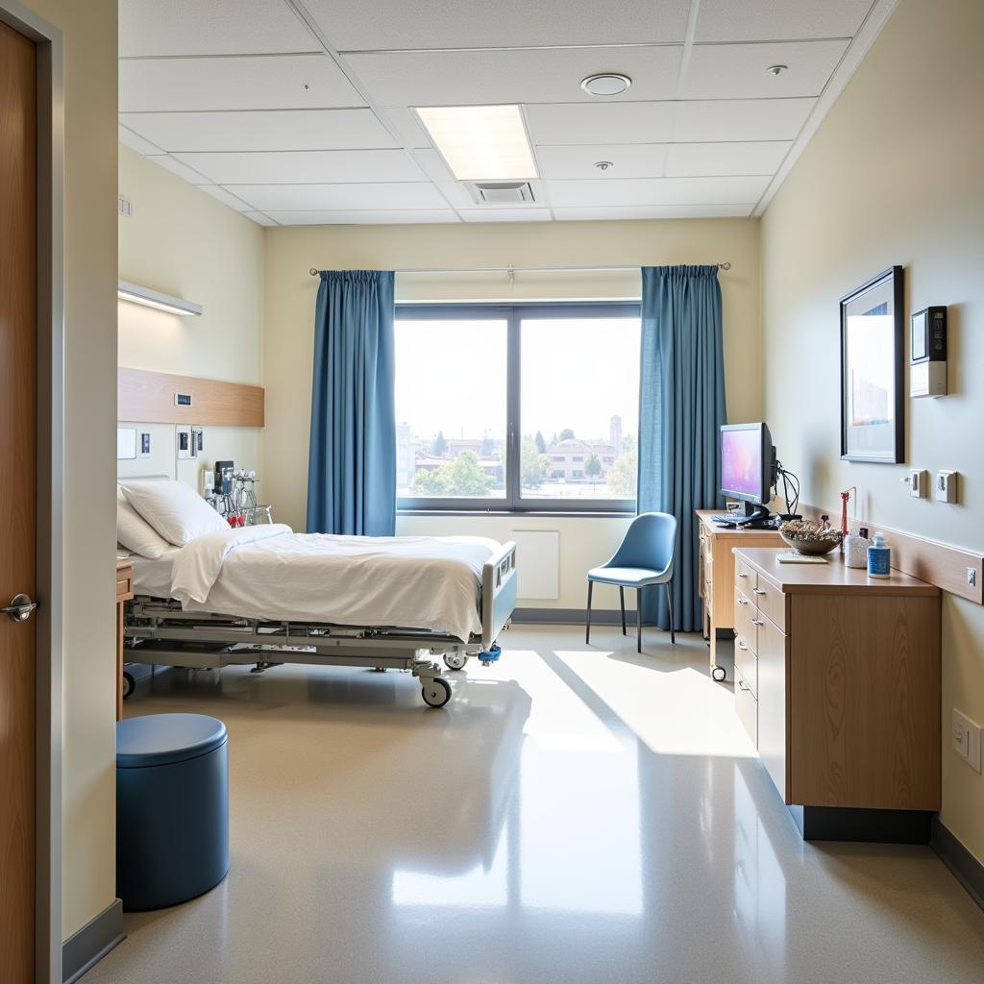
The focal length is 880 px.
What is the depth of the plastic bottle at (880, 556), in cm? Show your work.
Opposite edges: (879, 534), (879, 578)
Physical size ≈ 15.1 cm
Size in pixels = 578 - 534 = 44 px
Distance = focal length * physical size / size in pixels = 880 * 15.1 / 44 = 302.0 cm
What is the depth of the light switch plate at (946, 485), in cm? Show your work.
Opposite edges: (947, 470), (947, 504)
Physical size ≈ 10.4 cm
Size in pixels = 504 - 470 = 34 px
Distance = focal length * physical size / size in pixels = 880 * 10.4 / 34 = 269.2 cm
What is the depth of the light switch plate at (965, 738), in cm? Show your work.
Opposite edges: (954, 709), (980, 773)
Physical size ≈ 20.4 cm
Size in pixels = sqrt((980 - 954)^2 + (773 - 709)^2) = 69 px
Distance = focal length * physical size / size in pixels = 880 * 20.4 / 69 = 260.2 cm
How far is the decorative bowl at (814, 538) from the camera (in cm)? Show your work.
Opposite edges: (781, 536), (842, 539)
Physical size ≈ 25.3 cm
Size in pixels = sqrt((842 - 781)^2 + (539 - 536)^2) = 61 px
Distance = focal length * physical size / size in pixels = 880 * 25.3 / 61 = 365.0 cm
